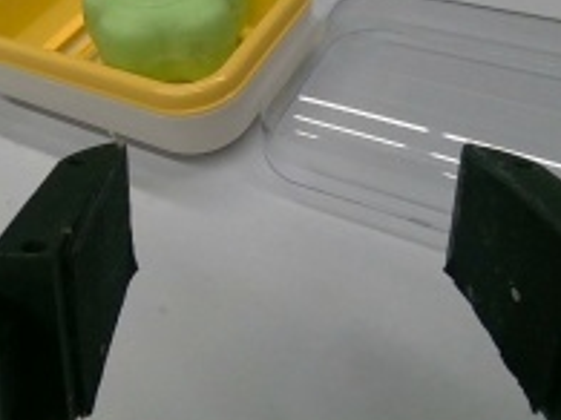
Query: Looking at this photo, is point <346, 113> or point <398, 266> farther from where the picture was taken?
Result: point <346, 113>
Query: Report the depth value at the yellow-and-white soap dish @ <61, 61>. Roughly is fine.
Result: about 22 centimetres
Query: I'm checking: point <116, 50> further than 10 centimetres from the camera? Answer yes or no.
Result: yes
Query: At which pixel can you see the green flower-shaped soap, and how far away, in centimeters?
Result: <162, 10>, 22 centimetres
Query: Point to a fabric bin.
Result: fabric bin not found
